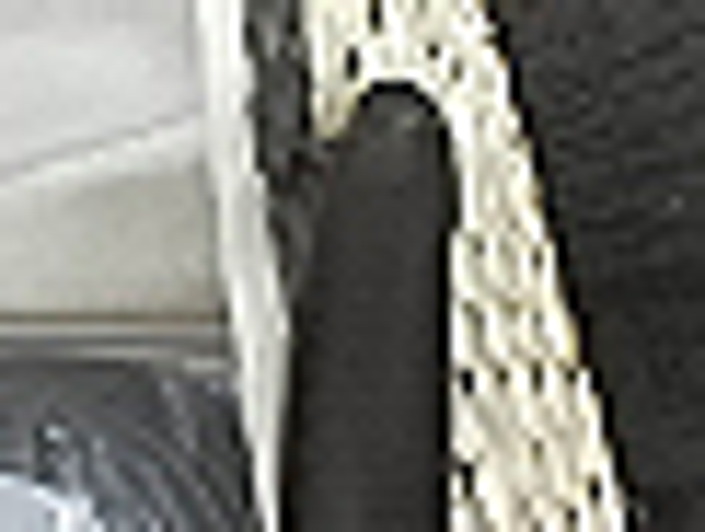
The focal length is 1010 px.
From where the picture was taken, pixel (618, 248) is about 50 centimeters away.
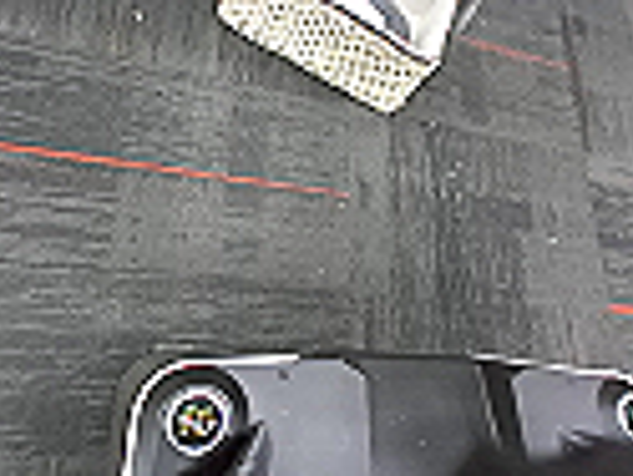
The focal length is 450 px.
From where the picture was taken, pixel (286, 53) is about 87 centimeters away.
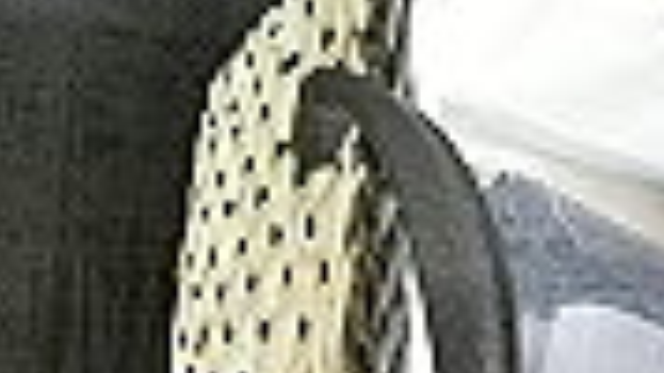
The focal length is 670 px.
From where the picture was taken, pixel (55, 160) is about 36 centimeters away.
